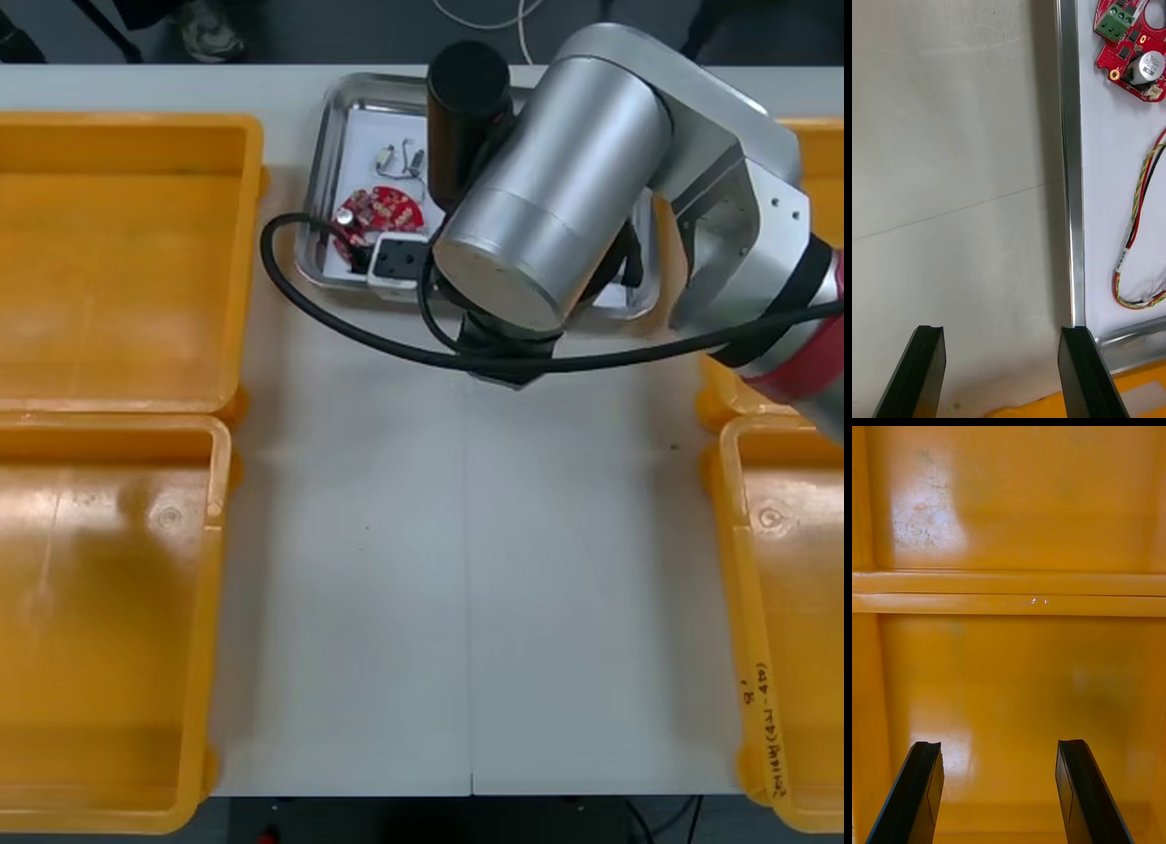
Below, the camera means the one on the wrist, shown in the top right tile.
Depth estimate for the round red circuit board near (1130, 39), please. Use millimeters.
Roughly 159 mm
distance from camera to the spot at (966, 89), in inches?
Roughly 6.2 in
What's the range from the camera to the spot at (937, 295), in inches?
Roughly 7.8 in
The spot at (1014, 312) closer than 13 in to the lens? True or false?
True
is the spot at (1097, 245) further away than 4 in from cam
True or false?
True
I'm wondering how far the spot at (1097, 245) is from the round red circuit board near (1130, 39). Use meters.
Roughly 0.147 m
